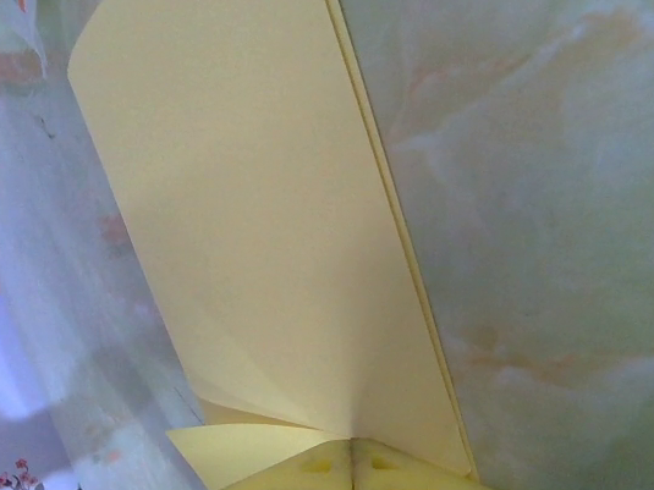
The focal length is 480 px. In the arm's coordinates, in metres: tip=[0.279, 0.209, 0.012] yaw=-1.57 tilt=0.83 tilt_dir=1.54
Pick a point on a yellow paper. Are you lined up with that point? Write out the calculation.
Yellow paper: at (223, 108)
Spot straight below the gripper: (360, 458)
Error right in the image ≈ -0.030 m
Error up in the image ≈ 0.065 m
Image right, in the arm's axes = (cos(yaw), sin(yaw)) = (cos(-1.57), sin(-1.57)) = (0.001, -1.000)
Image up, in the arm's axes = (-sin(yaw), cos(yaw)) = (1.000, 0.001)
Move = error right × image right + error up × image up = -0.030 × (0.001, -1.000) + 0.065 × (1.000, 0.001) = (0.065, 0.030) m
New position = tip + move = (0.279, 0.209) + (0.065, 0.030) = (0.344, 0.239) m
Length of the move = √(0.065² + 0.030²) = 0.072 m
Lined up (within 0.02 m)? 0.072 ≥ 0.02, so no
